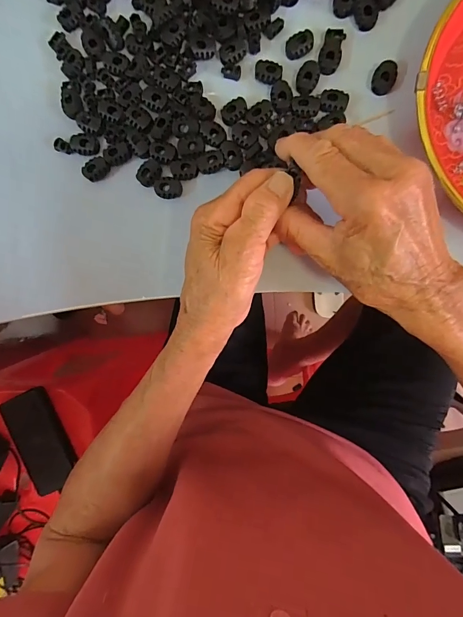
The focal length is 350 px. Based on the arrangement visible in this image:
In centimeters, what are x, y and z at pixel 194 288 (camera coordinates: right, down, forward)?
(-2.4, -1.3, 22.6)

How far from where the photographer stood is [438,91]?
262 mm

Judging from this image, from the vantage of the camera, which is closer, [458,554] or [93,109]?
[93,109]

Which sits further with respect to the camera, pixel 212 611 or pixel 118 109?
pixel 118 109

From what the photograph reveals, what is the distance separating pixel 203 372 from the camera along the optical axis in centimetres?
26.0

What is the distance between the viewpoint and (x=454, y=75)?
26.2 cm

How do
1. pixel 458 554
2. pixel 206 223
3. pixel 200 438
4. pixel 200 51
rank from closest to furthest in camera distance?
pixel 206 223 < pixel 200 51 < pixel 200 438 < pixel 458 554

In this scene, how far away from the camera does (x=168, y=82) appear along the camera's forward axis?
282 millimetres

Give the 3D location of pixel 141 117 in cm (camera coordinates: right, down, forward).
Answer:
(-7.2, -15.4, 28.4)

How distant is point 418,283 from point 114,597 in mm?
243

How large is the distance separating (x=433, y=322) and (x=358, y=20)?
0.776 ft

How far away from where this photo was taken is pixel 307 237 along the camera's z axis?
0.743 ft

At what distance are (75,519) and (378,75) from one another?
407mm

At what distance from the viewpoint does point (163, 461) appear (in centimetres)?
28.2

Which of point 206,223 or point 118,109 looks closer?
point 206,223

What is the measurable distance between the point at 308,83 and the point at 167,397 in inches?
10.23

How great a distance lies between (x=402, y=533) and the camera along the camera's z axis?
245 millimetres

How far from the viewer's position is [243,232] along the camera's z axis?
0.702 ft

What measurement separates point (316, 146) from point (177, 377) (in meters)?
0.17

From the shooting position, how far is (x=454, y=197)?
246mm

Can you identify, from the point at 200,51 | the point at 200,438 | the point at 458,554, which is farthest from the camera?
the point at 458,554

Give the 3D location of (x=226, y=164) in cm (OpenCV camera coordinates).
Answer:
(-0.4, -11.3, 27.9)

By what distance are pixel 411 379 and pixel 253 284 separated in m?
0.28
